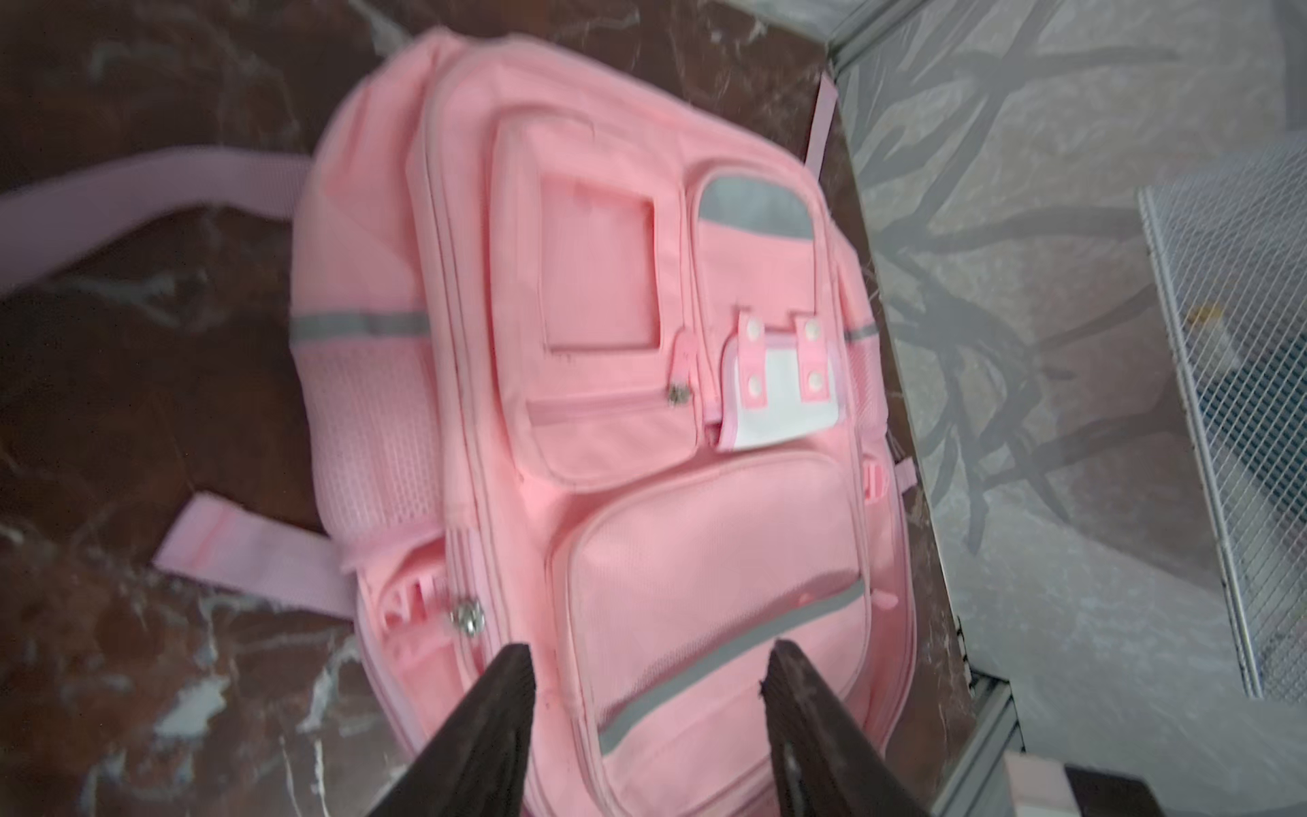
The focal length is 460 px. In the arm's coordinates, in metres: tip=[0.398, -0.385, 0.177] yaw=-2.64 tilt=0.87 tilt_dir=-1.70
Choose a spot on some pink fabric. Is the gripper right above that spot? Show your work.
Pink fabric: at (229, 549)
Where the gripper would land: (493, 588)
Offset right in the image ≈ -0.088 m
Offset up in the image ≈ 0.015 m
Image right, in the arm's axes = (cos(yaw), sin(yaw)) = (cos(-2.64), sin(-2.64)) = (-0.877, -0.481)
Image up, in the arm's axes = (-sin(yaw), cos(yaw)) = (0.481, -0.877)
Move = offset right * image right + offset up * image up = -0.088 * (-0.877, -0.481) + 0.015 * (0.481, -0.877) = (0.084, 0.029) m
Target = tip + move = (0.398, -0.385) + (0.084, 0.029) = (0.482, -0.356) m
Distance to move = sqrt(0.084^2 + 0.029^2) = 0.089 m
Lined up (within 0.02 m)? 0.089 >= 0.02, so no
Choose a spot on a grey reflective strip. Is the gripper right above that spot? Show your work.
Grey reflective strip: at (742, 202)
Where the gripper would land: (493, 588)
Offset right in the image ≈ 0.136 m
Offset up in the image ≈ 0.204 m
Image right, in the arm's axes = (cos(yaw), sin(yaw)) = (cos(-2.64), sin(-2.64)) = (-0.877, -0.481)
Image up, in the arm's axes = (-sin(yaw), cos(yaw)) = (0.481, -0.877)
Move = offset right * image right + offset up * image up = 0.136 * (-0.877, -0.481) + 0.204 * (0.481, -0.877) = (-0.021, -0.244) m
Target = tip + move = (0.398, -0.385) + (-0.021, -0.244) = (0.377, -0.629) m
Distance to move = sqrt((-0.021)^2 + (-0.244)^2) = 0.245 m
Lined up (within 0.02 m)? 0.245 >= 0.02, so no
